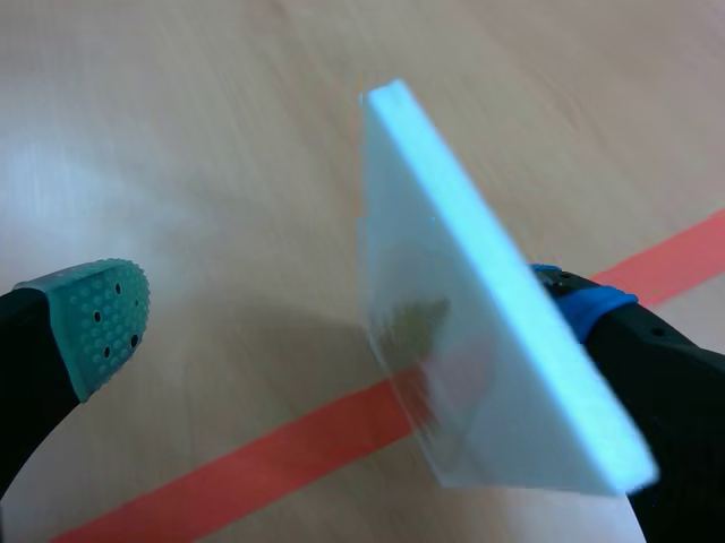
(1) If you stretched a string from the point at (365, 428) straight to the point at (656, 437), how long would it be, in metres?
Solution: Around 0.097 metres
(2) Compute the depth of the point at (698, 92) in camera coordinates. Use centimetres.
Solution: Around 19.8 centimetres
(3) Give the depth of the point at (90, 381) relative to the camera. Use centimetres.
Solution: Around 9.3 centimetres
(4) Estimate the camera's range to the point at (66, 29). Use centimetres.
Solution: Around 24.9 centimetres
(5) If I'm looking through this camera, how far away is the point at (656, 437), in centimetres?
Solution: Around 7.0 centimetres
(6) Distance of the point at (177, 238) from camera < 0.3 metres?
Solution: Yes
